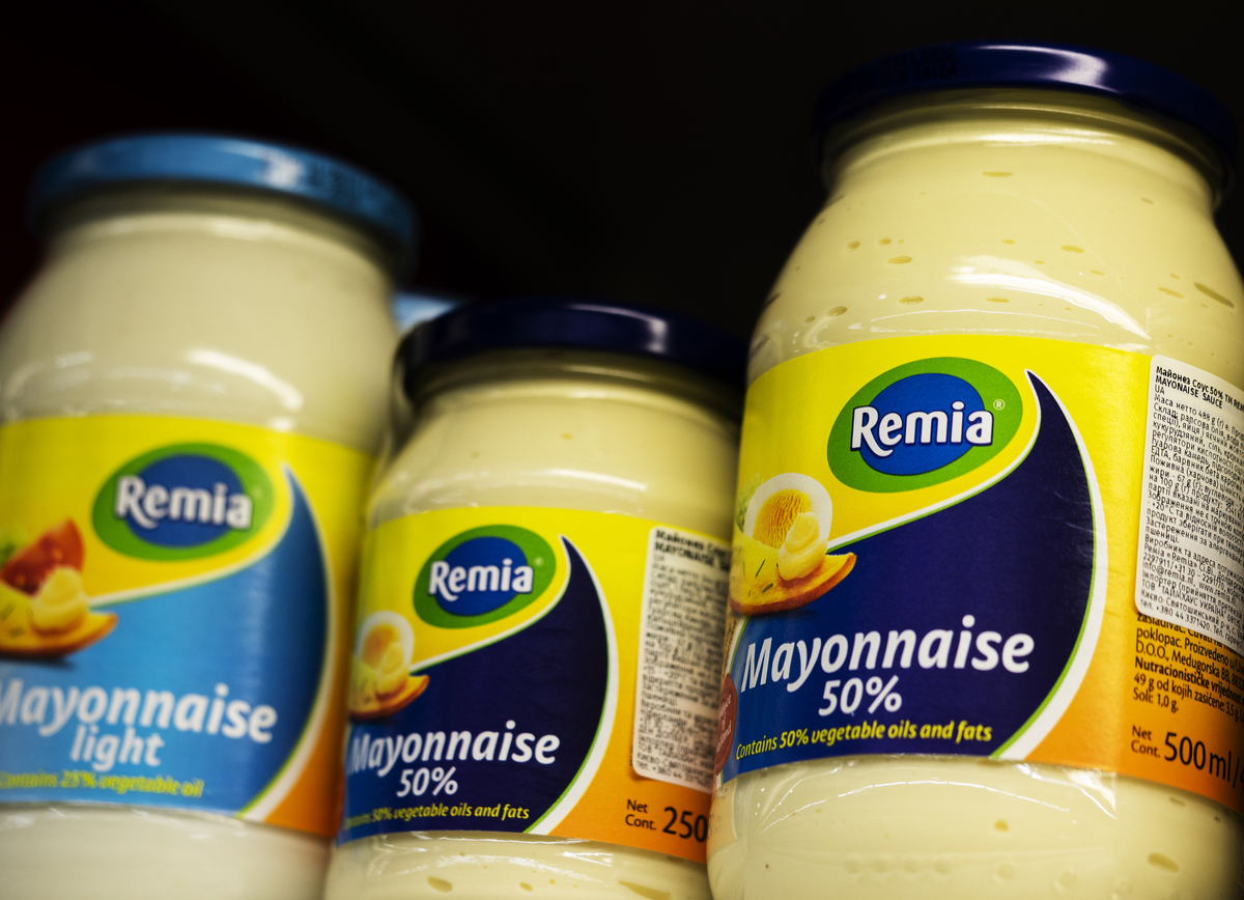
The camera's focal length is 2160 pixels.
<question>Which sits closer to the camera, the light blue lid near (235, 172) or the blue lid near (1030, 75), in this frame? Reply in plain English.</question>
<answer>The blue lid is closer to the camera.</answer>
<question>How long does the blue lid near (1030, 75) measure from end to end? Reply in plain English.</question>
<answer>It comes to about 7.4 centimeters.</answer>
